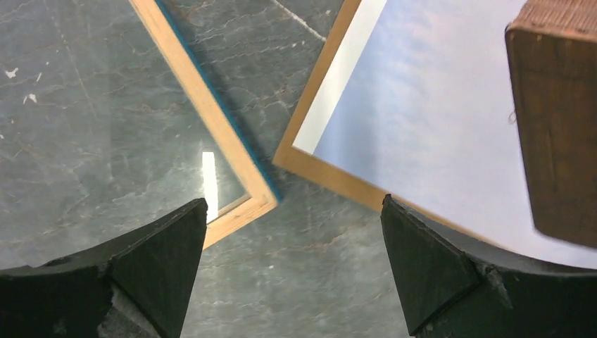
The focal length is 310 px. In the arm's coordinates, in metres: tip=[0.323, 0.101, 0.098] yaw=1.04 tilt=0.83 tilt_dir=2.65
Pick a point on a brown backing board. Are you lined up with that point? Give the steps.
Brown backing board: pixel (301, 163)
Going straight down, the gripper lands at: (300, 185)
Error right in the picture ≈ 0.002 m
Error up in the picture ≈ 0.017 m
Picture right, in the arm's axes = (cos(yaw), sin(yaw)) = (cos(1.04), sin(1.04)) = (0.506, 0.862)
Picture up, in the arm's axes = (-sin(yaw), cos(yaw)) = (-0.862, 0.506)
Move = error right × picture right + error up × picture up = 0.002 × (0.506, 0.862) + 0.017 × (-0.862, 0.506) = (-0.014, 0.010) m
Goal = tip + move = (0.323, 0.101) + (-0.014, 0.010) = (0.309, 0.111) m
Length of the move = √((-0.014)² + 0.010²) = 0.017 m
Lined up (within 0.02 m)? 0.017 < 0.02, so yes
